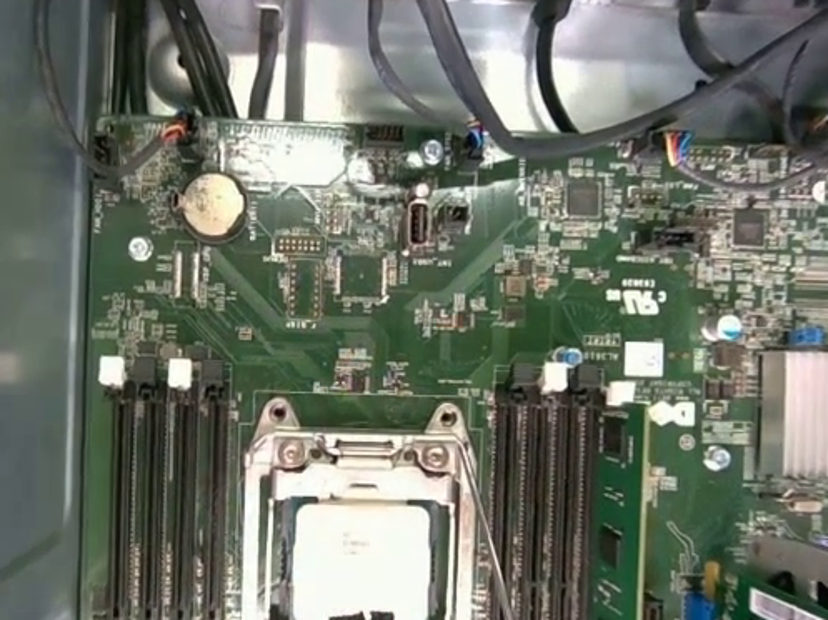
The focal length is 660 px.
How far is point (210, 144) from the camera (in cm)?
21.6
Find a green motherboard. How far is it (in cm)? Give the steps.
Location: (523, 339)
Endpoints: (86, 430), (759, 442)
Size in the image = sqrt((759 - 86)^2 + (442 - 430)^2) = 673 px
Physical size: about 22.5 cm
Distance from the camera = focal length * physical size / size in the image = 660 * 22.5 / 673 = 22.1 cm
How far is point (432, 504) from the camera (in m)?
0.214
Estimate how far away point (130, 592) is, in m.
0.213
